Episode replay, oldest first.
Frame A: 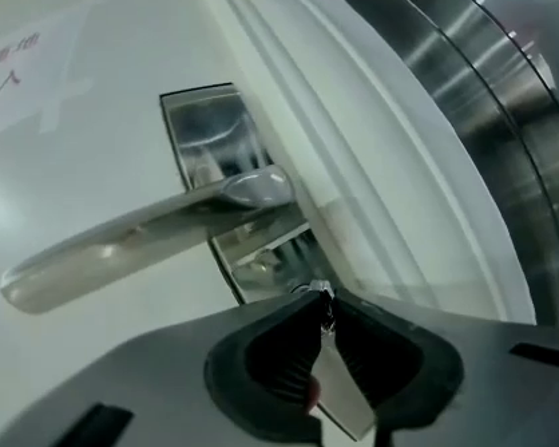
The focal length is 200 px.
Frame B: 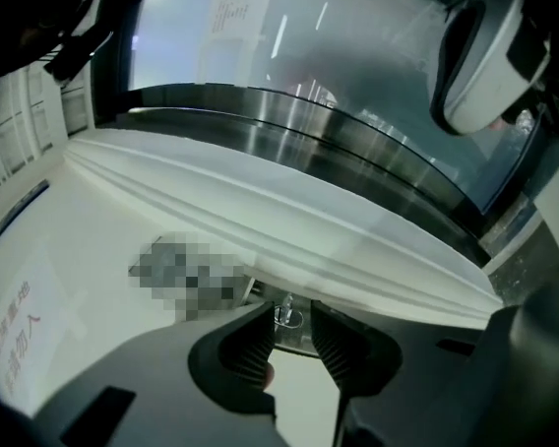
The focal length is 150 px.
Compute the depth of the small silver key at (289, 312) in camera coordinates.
15.5 cm
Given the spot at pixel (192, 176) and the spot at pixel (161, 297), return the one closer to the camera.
the spot at pixel (161, 297)
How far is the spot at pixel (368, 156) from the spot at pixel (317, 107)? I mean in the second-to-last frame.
6.0 cm
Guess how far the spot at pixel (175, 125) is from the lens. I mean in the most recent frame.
45.5 cm
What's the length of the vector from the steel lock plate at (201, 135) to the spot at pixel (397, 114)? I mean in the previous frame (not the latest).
17.6 cm
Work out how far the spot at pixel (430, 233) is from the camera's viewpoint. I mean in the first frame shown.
13.8 cm
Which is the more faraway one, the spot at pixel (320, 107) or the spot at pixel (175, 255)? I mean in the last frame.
the spot at pixel (320, 107)
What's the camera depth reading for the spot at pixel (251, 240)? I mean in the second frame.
19.1 cm
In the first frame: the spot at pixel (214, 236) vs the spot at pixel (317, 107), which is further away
the spot at pixel (317, 107)
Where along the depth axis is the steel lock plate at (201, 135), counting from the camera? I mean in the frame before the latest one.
14.7 cm
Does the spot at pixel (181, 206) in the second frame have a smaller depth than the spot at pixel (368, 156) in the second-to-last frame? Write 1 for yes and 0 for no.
0
